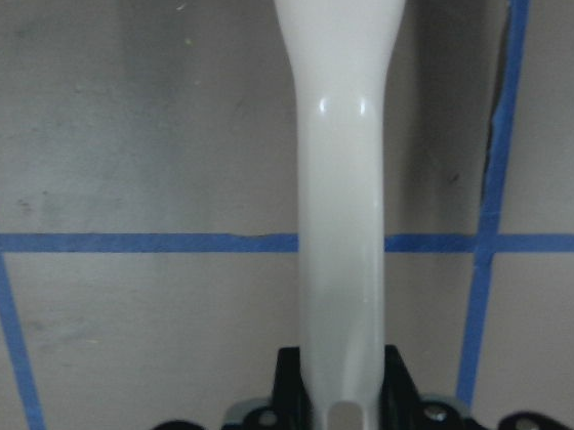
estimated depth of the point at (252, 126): 21cm.
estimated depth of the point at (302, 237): 13cm.
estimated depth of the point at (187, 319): 25cm.
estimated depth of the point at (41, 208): 22cm.
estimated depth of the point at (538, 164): 21cm.
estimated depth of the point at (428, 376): 25cm.
